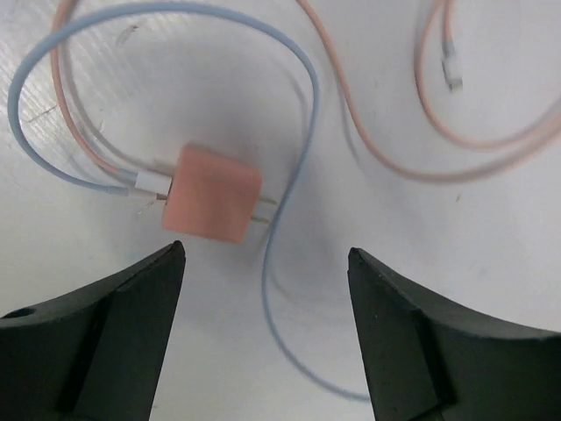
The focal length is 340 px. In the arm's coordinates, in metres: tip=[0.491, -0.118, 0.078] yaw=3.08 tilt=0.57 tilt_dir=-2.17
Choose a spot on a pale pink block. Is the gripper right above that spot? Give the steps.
Pale pink block: pixel (213, 197)
Where the gripper would land: (248, 222)
Offset right in the image ≈ -0.017 m
Offset up in the image ≈ 0.016 m
Image right, in the arm's axes = (cos(yaw), sin(yaw)) = (cos(3.08), sin(3.08)) = (-0.998, 0.062)
Image up, in the arm's axes = (-sin(yaw), cos(yaw)) = (-0.062, -0.998)
Move = offset right · image right + offset up · image up = -0.017 · (-0.998, 0.062) + 0.016 · (-0.062, -0.998) = (0.016, -0.017) m
Goal = tip + move = (0.491, -0.118) + (0.016, -0.017) = (0.507, -0.135) m
Distance to move = √(0.016² + (-0.017)²) = 0.023 m
Lined up (within 0.02 m)? 0.023 ≥ 0.02, so no
